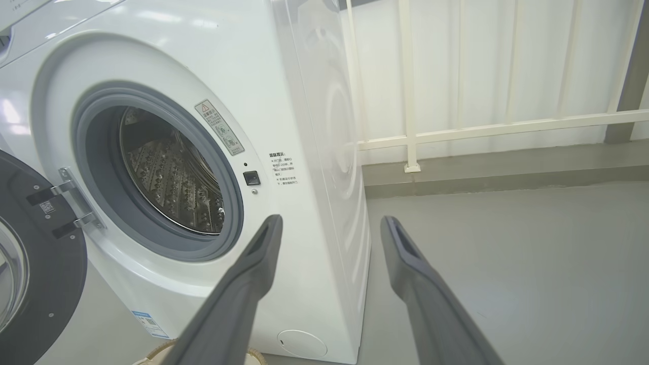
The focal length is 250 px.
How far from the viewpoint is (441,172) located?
1137 millimetres

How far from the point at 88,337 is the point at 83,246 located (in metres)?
0.527

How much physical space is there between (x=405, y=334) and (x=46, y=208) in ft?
2.559

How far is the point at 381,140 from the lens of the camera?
1.217 metres

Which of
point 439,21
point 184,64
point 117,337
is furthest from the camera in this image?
point 439,21

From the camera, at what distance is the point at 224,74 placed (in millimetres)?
288

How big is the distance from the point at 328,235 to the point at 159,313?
525 millimetres

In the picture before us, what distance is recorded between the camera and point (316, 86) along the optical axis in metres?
0.358

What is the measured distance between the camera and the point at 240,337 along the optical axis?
0.063 metres

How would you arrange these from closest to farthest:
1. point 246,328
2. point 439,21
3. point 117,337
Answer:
point 246,328 < point 117,337 < point 439,21

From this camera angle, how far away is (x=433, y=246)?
0.832m

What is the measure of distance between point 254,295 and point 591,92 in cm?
143.8

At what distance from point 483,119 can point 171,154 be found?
4.053 feet

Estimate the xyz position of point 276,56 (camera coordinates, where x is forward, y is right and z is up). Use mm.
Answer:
(266, -50, 155)

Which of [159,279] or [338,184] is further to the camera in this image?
[159,279]

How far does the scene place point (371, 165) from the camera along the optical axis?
4.424 feet

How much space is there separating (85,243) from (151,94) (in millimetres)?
377

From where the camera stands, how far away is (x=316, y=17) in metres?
0.360

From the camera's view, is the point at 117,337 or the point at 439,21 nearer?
the point at 117,337

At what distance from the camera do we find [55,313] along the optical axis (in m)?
0.453

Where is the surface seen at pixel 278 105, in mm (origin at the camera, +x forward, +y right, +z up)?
(290, -52, 112)

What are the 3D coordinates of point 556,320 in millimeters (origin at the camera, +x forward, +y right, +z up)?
(533, 527, -268)

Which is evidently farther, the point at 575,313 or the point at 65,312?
the point at 575,313
